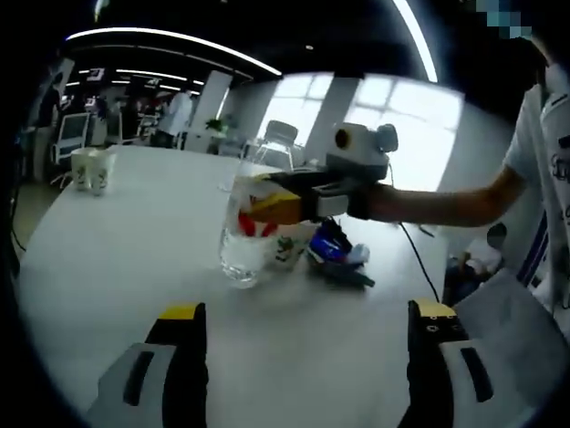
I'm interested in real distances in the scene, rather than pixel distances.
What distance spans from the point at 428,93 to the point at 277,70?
318.6 centimetres

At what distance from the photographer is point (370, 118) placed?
98.83 inches

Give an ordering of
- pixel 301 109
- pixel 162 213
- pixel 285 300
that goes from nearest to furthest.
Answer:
pixel 285 300 → pixel 162 213 → pixel 301 109

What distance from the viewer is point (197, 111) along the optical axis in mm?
4363

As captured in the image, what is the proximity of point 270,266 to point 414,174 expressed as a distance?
2563 mm

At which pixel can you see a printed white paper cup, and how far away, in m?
(287,245), 0.259 m

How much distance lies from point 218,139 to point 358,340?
11.112 feet

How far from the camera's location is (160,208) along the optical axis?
311 mm

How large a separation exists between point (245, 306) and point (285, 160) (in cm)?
15.6

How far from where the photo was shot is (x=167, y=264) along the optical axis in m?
0.20

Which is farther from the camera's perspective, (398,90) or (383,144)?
(398,90)

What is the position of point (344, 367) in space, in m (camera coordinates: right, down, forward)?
(0.056, 0.153, 0.142)

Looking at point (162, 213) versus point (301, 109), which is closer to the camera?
point (162, 213)

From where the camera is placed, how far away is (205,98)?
4333 millimetres

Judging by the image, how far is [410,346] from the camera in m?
0.07

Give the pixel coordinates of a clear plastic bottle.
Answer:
(243, 236)

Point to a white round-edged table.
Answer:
(128, 271)

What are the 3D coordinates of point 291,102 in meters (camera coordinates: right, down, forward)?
(0.095, -2.405, 3.703)

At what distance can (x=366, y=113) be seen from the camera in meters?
2.56

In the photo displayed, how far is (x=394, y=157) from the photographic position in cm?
229.0
